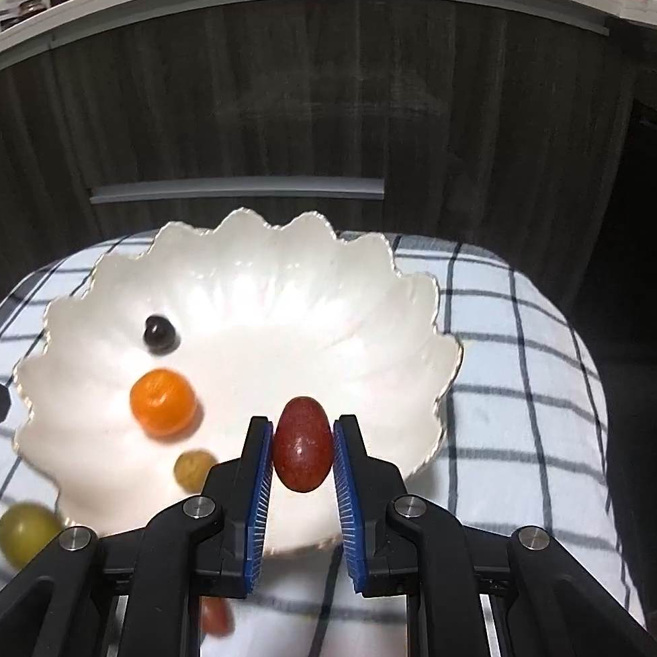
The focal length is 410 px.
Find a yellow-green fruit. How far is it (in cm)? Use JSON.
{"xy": [29, 524], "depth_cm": 17.3}
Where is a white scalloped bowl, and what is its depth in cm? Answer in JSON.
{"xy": [275, 312], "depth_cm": 34.3}
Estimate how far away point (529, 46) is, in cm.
44.6
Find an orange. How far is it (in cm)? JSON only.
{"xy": [163, 404], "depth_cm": 24.3}
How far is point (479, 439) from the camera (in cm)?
24.5
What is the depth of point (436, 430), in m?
0.185
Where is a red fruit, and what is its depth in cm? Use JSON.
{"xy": [301, 452], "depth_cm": 10.9}
